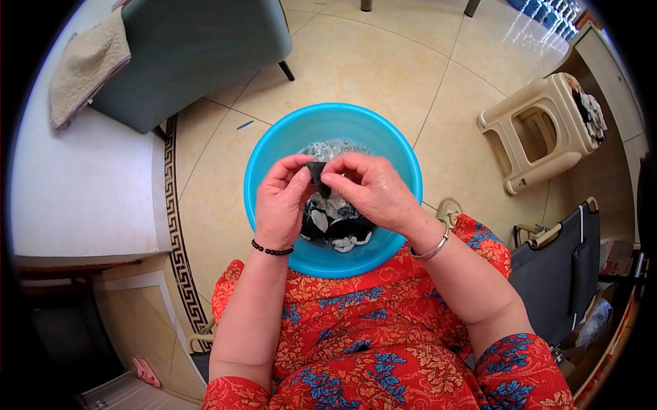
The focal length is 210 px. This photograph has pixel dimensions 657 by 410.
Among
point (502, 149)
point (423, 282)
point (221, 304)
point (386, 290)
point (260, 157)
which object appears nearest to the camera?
point (221, 304)

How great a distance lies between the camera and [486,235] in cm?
29.6

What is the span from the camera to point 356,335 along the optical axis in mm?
314

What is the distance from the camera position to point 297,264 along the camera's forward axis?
413 mm

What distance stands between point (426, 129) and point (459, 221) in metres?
0.488

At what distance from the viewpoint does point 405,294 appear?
1.190ft

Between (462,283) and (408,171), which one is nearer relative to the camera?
(462,283)

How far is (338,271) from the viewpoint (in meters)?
0.397

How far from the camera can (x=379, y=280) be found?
0.382 m

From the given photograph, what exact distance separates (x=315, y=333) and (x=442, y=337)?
0.247m

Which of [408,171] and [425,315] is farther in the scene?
[408,171]

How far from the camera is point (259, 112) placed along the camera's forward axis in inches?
31.89

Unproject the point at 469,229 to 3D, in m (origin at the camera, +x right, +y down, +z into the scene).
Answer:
(0.285, 0.049, 0.375)

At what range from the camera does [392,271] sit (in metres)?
0.375

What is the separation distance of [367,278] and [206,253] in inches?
28.44

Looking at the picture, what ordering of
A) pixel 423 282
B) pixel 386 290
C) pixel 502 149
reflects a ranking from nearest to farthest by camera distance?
1. pixel 423 282
2. pixel 386 290
3. pixel 502 149

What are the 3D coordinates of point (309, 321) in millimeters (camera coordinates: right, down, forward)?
(-46, 230, 374)

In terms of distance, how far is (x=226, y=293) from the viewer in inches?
12.01

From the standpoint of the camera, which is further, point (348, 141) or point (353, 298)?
point (348, 141)

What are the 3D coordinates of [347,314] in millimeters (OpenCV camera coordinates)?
(34, 247, 436)

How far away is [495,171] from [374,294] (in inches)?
29.77

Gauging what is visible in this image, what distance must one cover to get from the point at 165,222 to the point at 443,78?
1.473 metres

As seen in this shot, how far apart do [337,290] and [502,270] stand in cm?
30.4
